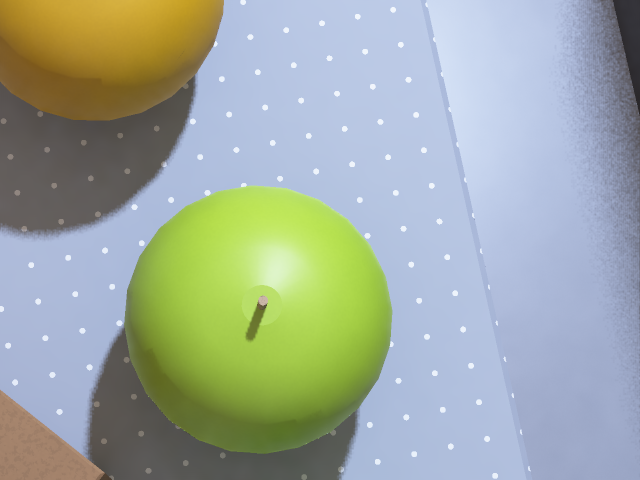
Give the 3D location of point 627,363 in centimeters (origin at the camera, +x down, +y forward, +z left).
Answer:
(8.5, 147.2, -21.1)

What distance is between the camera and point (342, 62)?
0.634m

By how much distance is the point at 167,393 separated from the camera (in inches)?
22.34

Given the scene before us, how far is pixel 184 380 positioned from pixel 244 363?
1.8cm

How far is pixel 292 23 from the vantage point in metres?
0.635

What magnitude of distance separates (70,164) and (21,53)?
2.34 inches

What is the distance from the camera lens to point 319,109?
2.072 feet

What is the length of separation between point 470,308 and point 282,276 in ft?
0.288

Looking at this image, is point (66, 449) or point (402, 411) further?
point (402, 411)

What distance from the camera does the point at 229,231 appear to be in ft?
1.845

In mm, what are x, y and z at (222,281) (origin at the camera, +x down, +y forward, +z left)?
(11, 556, 25)

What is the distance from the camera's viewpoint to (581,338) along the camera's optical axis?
1473 mm

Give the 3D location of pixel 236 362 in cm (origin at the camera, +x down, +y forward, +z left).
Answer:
(3.2, 55.4, 2.2)

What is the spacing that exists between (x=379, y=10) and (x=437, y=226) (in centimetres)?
6.7

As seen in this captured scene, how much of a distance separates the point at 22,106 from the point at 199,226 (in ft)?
0.291

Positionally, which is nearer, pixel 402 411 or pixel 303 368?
pixel 303 368

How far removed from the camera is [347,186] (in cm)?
62.9

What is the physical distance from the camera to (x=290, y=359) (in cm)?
55.5

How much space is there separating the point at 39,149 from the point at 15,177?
0.035ft

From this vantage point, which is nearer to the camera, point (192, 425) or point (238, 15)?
point (192, 425)

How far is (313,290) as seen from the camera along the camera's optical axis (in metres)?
0.557
